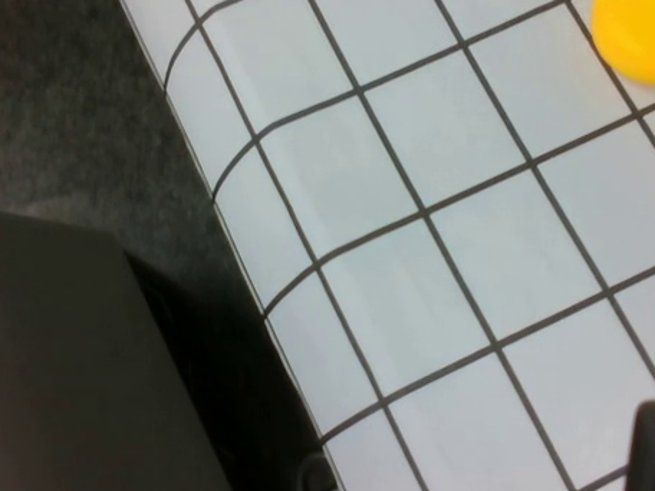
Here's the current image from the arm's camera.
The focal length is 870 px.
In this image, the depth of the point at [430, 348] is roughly 304 millimetres.
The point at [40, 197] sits 725 millimetres from the camera.
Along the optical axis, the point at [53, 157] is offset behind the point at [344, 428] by 430 millimetres.
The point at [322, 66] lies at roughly 330 millimetres from the camera.
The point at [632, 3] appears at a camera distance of 303 millimetres.
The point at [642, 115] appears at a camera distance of 323 millimetres.
